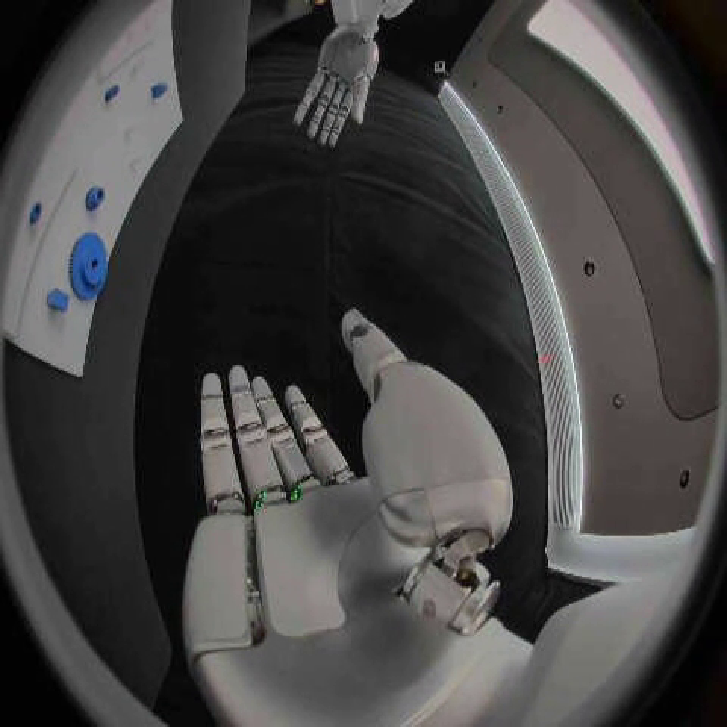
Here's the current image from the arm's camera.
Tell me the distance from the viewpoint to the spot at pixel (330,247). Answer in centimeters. 68.5 centimeters.
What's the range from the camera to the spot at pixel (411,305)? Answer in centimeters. Approximately 75.3 centimeters.
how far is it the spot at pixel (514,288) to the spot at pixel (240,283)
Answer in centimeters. Somewhere around 140.4 centimeters.
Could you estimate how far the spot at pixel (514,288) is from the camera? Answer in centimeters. Somewhere near 100.2 centimeters.
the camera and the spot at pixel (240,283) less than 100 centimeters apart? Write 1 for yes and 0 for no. 1
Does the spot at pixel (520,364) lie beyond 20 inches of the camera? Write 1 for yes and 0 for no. 1
